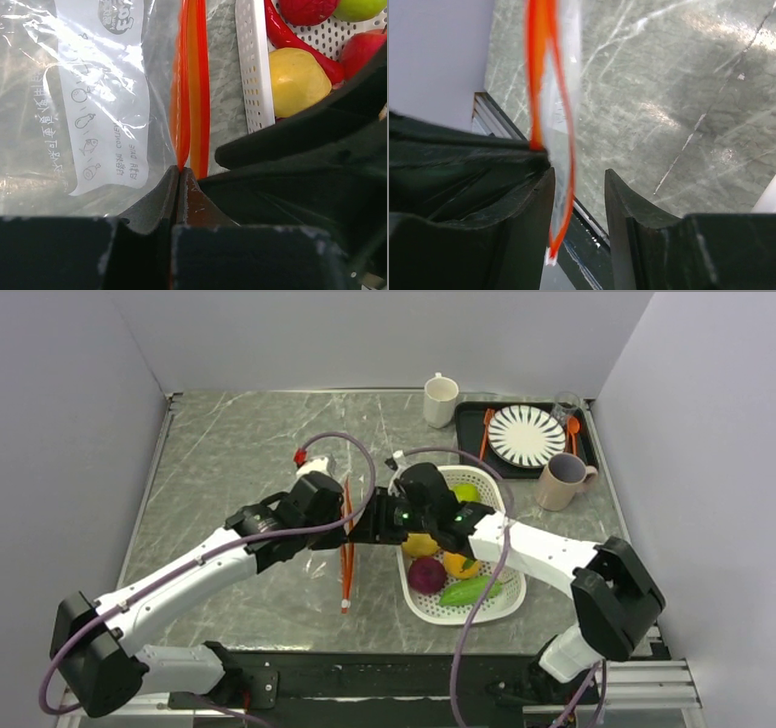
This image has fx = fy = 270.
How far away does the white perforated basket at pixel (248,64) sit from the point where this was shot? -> 27.5 cm
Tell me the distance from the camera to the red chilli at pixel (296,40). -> 29.7 cm
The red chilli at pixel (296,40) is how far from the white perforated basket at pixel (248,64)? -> 7.1 cm
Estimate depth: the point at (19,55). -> 24.7 cm
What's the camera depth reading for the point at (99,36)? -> 26.5 cm
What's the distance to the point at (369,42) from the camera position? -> 29.7 cm
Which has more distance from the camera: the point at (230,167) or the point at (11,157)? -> the point at (11,157)
